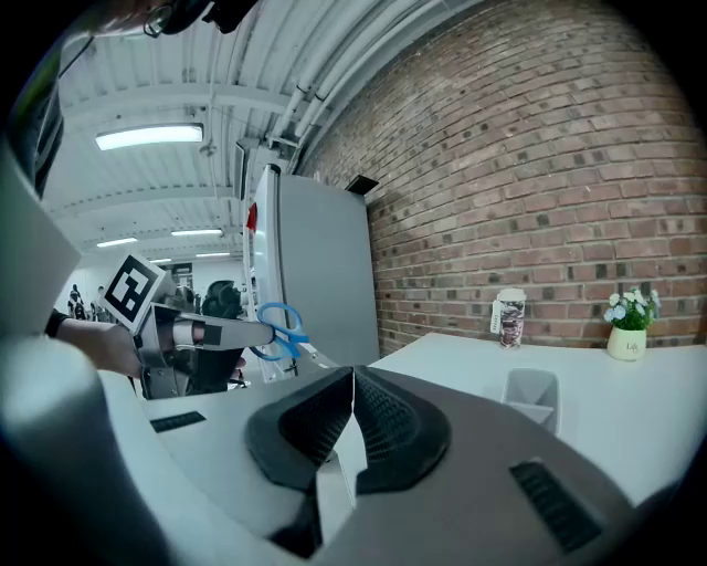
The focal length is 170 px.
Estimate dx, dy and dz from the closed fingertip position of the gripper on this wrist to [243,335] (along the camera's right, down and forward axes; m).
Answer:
(-0.109, 0.000, 0.047)

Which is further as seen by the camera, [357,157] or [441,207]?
[357,157]

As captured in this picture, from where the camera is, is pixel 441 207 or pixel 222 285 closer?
pixel 441 207

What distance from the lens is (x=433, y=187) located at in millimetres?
630

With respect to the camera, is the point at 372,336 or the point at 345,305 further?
the point at 372,336

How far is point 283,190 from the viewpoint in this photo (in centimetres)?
61.2

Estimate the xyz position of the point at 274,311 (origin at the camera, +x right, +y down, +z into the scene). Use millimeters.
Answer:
(-299, 99, 592)

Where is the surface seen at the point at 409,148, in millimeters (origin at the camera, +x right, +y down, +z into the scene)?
(279, -685, 682)

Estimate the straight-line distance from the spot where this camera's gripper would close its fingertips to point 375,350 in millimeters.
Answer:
863

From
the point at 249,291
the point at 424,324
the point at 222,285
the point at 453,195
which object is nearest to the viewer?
the point at 453,195

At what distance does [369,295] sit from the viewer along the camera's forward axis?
885mm

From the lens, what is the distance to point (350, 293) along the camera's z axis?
808 mm

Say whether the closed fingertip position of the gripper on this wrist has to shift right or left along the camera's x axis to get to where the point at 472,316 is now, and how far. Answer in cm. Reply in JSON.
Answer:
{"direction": "right", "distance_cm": 46.5}

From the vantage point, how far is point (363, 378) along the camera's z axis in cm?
9.1

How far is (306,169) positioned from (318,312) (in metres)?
1.851

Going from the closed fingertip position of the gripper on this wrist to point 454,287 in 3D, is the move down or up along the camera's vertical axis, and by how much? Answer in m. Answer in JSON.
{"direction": "up", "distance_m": 0.040}

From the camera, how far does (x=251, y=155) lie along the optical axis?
1.468m

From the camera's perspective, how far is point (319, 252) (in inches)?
28.12

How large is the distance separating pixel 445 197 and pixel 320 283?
2.109ft

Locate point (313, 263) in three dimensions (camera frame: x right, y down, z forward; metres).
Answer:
(-0.172, -0.090, 0.692)

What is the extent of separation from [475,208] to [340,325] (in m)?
0.744

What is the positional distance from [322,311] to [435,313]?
50.1cm

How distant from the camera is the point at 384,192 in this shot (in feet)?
2.799

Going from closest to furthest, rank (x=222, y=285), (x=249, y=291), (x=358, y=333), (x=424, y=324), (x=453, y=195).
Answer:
1. (x=453, y=195)
2. (x=424, y=324)
3. (x=358, y=333)
4. (x=249, y=291)
5. (x=222, y=285)

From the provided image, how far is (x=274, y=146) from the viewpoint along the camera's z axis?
1.456 meters

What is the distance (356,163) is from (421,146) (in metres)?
0.526

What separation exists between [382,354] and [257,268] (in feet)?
2.856
